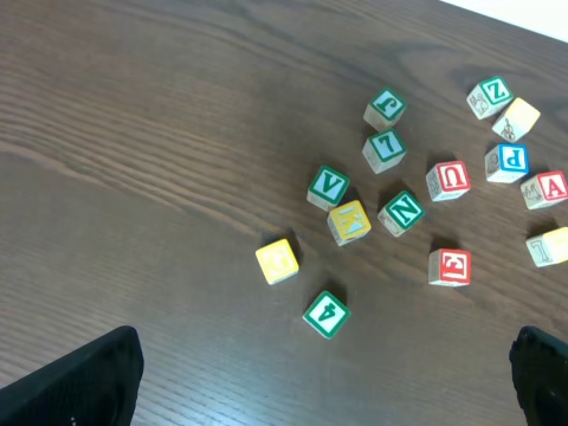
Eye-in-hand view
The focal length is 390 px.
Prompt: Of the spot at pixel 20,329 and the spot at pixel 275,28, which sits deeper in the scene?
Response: the spot at pixel 275,28

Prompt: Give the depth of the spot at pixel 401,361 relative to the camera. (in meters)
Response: 0.344 m

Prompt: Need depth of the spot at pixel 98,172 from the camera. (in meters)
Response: 0.396 m

